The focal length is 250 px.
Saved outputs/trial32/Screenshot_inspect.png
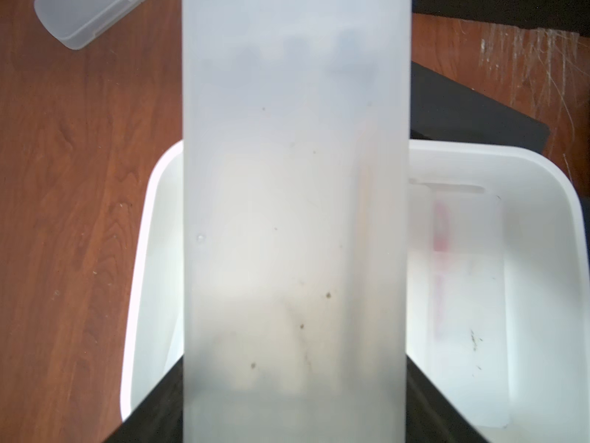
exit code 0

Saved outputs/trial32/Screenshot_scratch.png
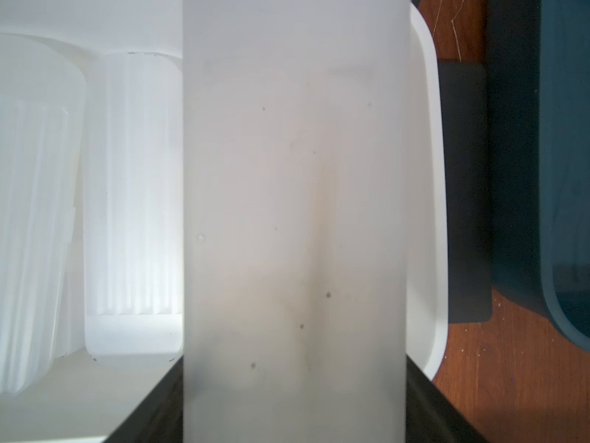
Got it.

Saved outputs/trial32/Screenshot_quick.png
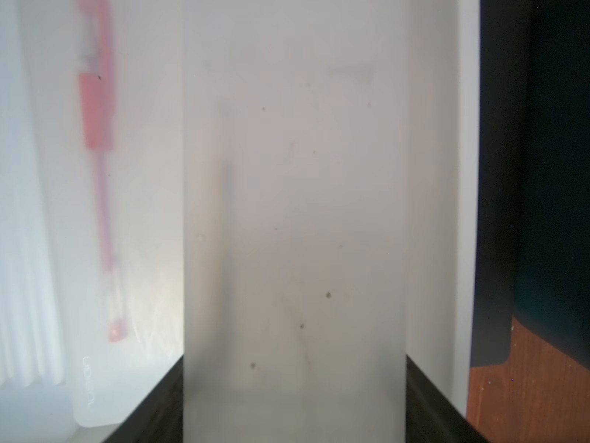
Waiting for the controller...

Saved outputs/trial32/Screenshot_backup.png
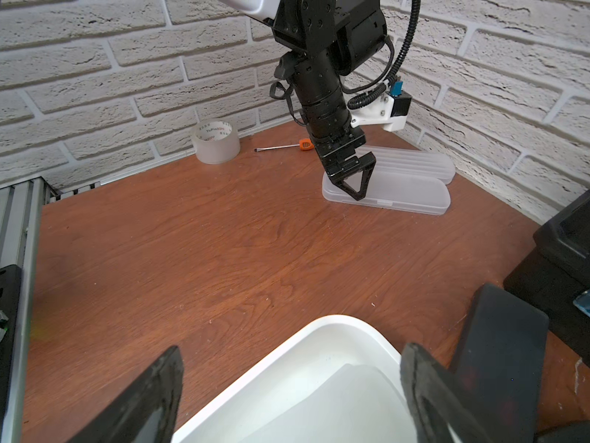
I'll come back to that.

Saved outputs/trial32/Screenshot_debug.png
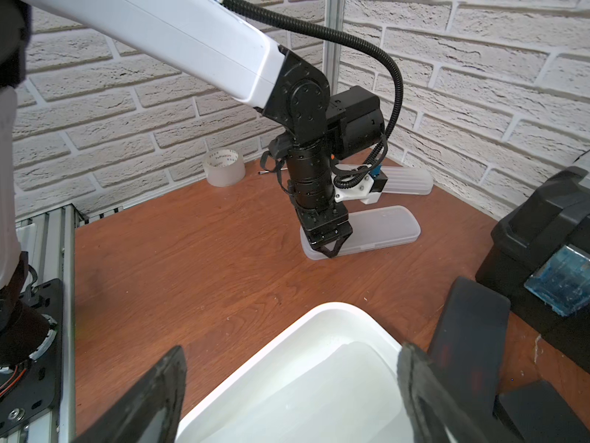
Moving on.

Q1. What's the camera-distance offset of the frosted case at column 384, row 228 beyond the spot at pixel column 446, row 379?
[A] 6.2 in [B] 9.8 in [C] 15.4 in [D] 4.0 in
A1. C

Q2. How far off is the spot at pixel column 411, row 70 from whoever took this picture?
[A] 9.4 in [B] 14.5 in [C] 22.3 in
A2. C

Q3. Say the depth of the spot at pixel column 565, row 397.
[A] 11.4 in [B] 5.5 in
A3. A

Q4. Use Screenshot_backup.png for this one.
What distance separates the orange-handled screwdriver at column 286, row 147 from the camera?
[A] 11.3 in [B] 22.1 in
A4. B

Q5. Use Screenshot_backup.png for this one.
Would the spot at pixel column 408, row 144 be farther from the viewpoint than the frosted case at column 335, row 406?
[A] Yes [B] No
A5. A

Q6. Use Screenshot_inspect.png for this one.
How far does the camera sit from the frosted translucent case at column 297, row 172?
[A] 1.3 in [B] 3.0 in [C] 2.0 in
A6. B

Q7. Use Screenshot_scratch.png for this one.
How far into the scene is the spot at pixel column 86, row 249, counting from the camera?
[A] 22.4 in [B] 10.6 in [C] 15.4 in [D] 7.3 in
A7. D

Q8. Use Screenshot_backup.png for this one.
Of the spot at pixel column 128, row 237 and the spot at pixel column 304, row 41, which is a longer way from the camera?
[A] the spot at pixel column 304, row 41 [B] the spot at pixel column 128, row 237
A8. B

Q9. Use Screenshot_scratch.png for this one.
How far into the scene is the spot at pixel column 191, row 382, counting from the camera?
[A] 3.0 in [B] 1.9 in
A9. A

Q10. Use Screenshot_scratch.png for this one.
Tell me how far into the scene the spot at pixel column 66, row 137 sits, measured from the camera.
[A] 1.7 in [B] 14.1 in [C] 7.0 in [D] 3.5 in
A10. C

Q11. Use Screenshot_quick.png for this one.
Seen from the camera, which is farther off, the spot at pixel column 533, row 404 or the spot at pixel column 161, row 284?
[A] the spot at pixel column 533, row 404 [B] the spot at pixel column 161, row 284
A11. A

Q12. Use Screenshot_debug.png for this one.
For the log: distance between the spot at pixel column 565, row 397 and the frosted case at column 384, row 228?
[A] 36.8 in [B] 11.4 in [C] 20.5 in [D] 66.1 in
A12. B

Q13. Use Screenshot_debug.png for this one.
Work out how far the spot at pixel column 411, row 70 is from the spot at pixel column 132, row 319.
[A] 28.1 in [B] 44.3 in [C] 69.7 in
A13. A

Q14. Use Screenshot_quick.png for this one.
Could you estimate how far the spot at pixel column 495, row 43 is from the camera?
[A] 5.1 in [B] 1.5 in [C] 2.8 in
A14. A

